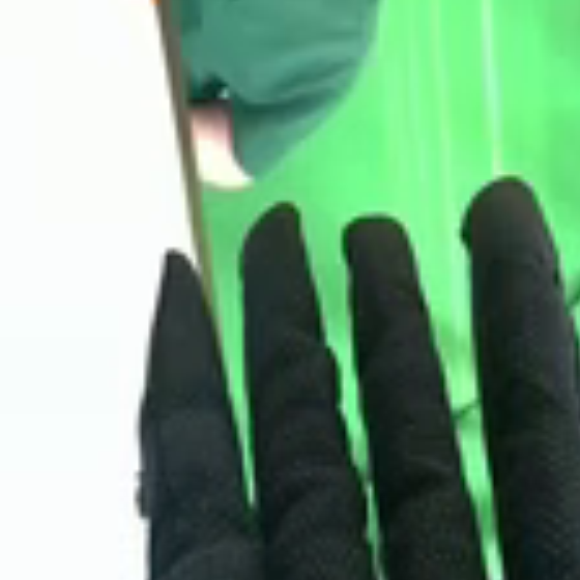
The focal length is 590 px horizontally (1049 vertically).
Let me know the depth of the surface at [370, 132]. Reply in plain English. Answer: Looking through the camera, the surface at [370, 132] is about 59.1 inches away.
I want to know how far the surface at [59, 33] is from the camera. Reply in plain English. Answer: The surface at [59, 33] appears at a camera distance of 12.1 inches.
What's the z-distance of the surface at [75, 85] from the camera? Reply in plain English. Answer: The scene depth at the surface at [75, 85] is 12.5 inches.
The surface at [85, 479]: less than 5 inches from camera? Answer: no
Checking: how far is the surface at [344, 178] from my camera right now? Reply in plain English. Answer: The distance from the camera to the surface at [344, 178] comes out to 59.6 inches.
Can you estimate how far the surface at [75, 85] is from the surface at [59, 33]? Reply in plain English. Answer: In the real scene, the surface at [59, 33] and the surface at [75, 85] are separated by 0.6 inches, point to point.
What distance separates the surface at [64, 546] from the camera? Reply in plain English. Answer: Seen from the camera, the surface at [64, 546] lies at a depth of 9.9 inches.
